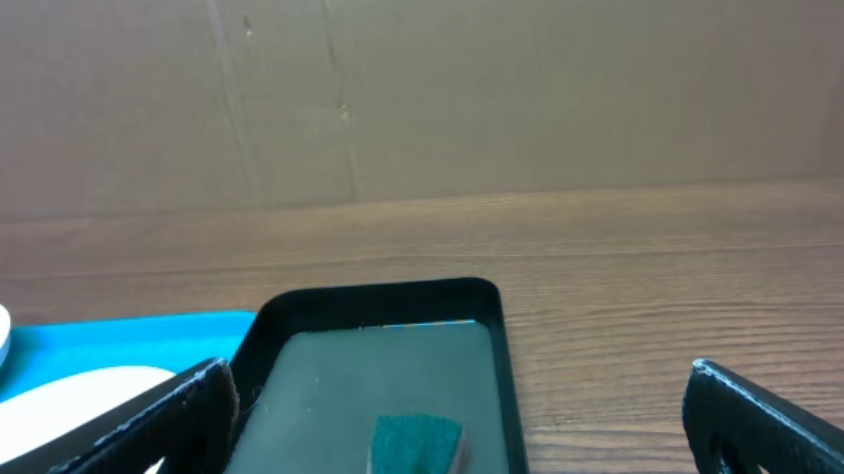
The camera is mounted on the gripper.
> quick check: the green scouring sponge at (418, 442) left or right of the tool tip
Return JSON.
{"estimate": "left"}
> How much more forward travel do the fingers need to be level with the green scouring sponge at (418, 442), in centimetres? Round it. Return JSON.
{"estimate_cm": 11}
